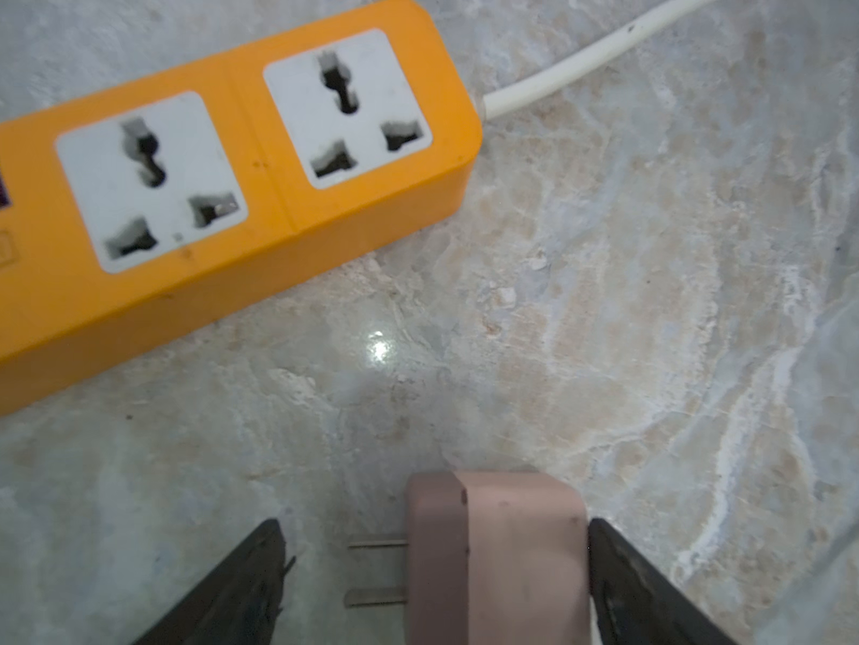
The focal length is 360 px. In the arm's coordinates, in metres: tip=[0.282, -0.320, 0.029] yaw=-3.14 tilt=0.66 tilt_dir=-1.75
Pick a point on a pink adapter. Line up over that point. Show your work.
Pink adapter: pixel (503, 559)
Spot straight below the gripper: (429, 513)
Error right in the image ≈ 0.015 m
Error up in the image ≈ -0.003 m
Image right, in the arm's axes = (cos(yaw), sin(yaw)) = (cos(-3.14), sin(-3.14)) = (-1.000, -0.002)
Image up, in the arm's axes = (-sin(yaw), cos(yaw)) = (0.002, -1.000)
Move = error right × image right + error up × image up = 0.015 × (-1.000, -0.002) + (-0.003) × (0.002, -1.000) = (-0.015, 0.003) m
New position = tip + move = (0.282, -0.320) + (-0.015, 0.003) = (0.267, -0.317) m
Distance to move = √((-0.015)² + 0.003²) = 0.015 m
Lined up already (within 0.02 m)? 0.015 < 0.02, so yes
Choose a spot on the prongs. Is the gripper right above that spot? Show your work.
Prongs: pixel (376, 599)
Spot straight below the gripper: (429, 513)
Error right in the image ≈ -0.015 m
Error up in the image ≈ -0.022 m
Image right, in the arm's axes = (cos(yaw), sin(yaw)) = (cos(-3.14), sin(-3.14)) = (-1.000, -0.002)
Image up, in the arm's axes = (-sin(yaw), cos(yaw)) = (0.002, -1.000)
Move = error right × image right + error up × image up = -0.015 × (-1.000, -0.002) + (-0.022) × (0.002, -1.000) = (0.015, 0.022) m
New position = tip + move = (0.282, -0.320) + (0.015, 0.022) = (0.297, -0.298) m
Distance to move = √(0.015² + 0.022²) = 0.027 m
Lined up (within 0.02 m)? 0.027 ≥ 0.02, so no
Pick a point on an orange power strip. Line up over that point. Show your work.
Orange power strip: pixel (195, 184)
Spot straight below the gripper: (429, 513)
Error right in the image ≈ -0.060 m
Error up in the image ≈ 0.080 m
Image right, in the arm's axes = (cos(yaw), sin(yaw)) = (cos(-3.14), sin(-3.14)) = (-1.000, -0.002)
Image up, in the arm's axes = (-sin(yaw), cos(yaw)) = (0.002, -1.000)
Move = error right × image right + error up × image up = -0.060 × (-1.000, -0.002) + 0.080 × (0.002, -1.000) = (0.060, -0.080) m
New position = tip + move = (0.282, -0.320) + (0.060, -0.080) = (0.342, -0.400) m
Distance to move = √(0.060² + (-0.080)²) = 0.100 m
Lined up already (within 0.02 m)? 0.100 ≥ 0.02, so no
